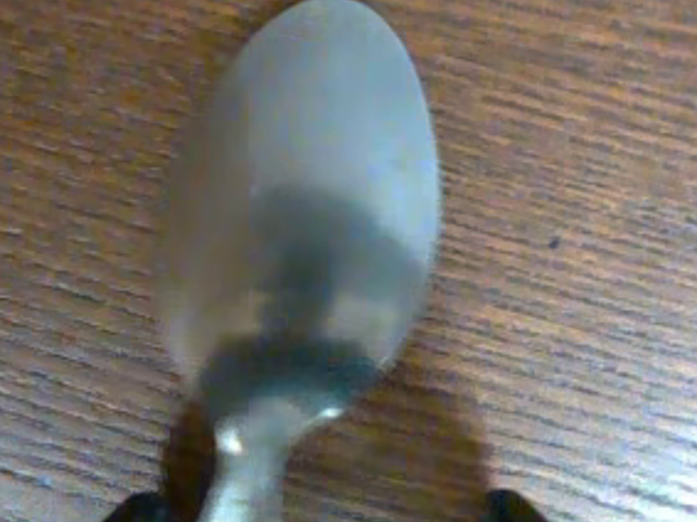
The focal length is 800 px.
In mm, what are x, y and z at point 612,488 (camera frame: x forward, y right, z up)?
(98, 32, -28)

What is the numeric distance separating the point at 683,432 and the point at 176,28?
7.5 cm

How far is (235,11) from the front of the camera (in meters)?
0.09

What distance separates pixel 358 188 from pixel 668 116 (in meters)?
0.04

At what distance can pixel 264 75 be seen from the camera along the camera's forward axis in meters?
0.09

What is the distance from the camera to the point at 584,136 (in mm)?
89

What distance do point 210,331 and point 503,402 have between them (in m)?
0.04

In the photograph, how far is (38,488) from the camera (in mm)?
98

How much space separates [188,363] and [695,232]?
0.06 meters

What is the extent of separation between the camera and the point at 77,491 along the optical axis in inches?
3.85

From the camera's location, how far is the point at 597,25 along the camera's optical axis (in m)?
0.09

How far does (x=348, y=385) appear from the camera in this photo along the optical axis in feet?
0.30

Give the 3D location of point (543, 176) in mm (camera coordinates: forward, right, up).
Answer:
(90, 22, 10)

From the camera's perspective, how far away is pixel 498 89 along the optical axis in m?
0.09

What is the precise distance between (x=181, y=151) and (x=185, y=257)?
12 mm

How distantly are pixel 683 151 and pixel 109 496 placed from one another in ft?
0.26

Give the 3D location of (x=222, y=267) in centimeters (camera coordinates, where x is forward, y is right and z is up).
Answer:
(8.8, -1.4, -0.1)

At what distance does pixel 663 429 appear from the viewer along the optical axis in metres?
0.10
